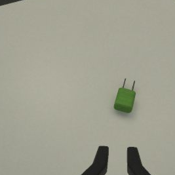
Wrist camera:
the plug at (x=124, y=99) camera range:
211 mm
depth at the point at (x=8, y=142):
206 mm
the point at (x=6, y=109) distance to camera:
228 mm
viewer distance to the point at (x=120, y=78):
248 mm
